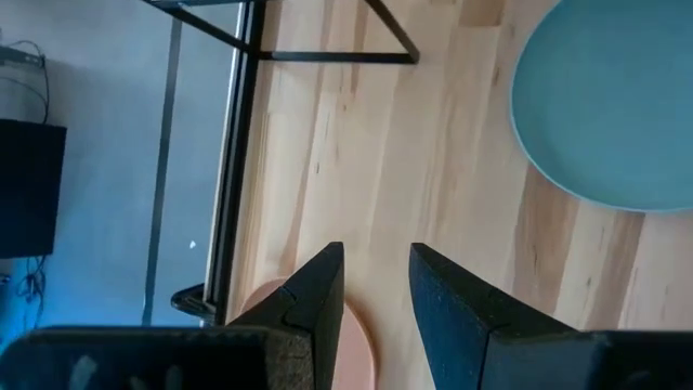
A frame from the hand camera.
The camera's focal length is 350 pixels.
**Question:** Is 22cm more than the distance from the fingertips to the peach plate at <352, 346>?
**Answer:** Nope.

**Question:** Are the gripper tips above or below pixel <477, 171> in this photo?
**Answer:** Below.

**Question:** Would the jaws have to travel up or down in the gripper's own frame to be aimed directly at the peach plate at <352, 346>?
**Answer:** Down.

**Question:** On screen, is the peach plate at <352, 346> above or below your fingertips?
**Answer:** Below.

